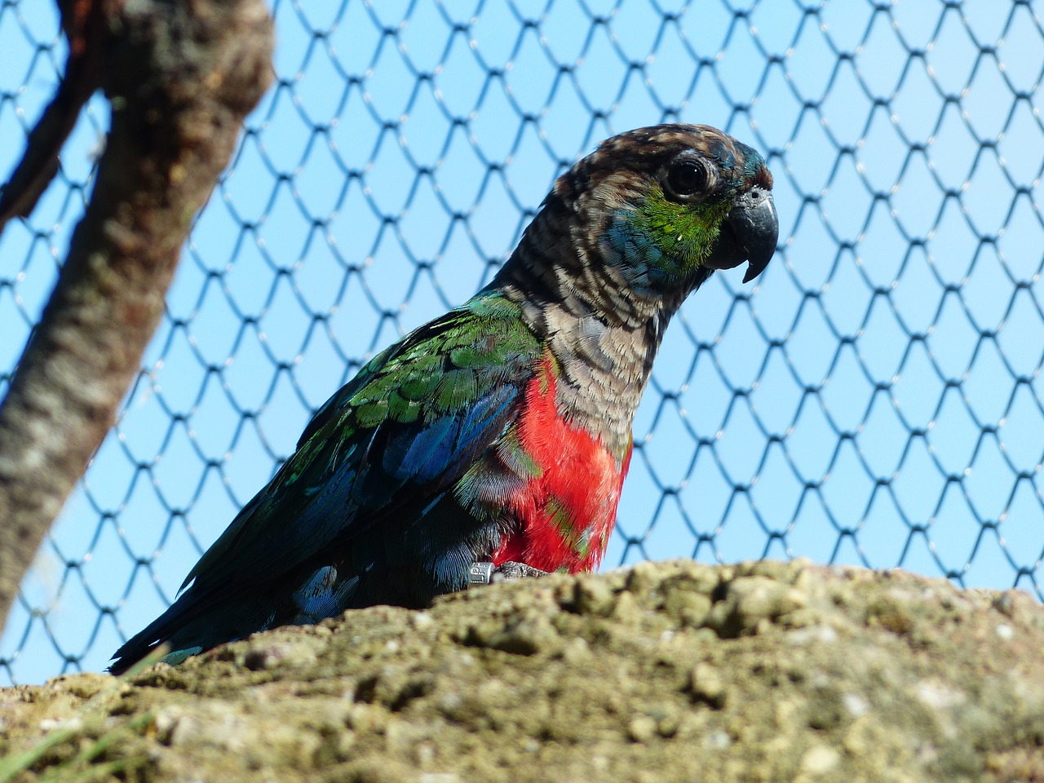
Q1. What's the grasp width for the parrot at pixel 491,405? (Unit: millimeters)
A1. 71 millimeters

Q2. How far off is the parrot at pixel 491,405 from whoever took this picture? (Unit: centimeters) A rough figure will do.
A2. 39 centimeters

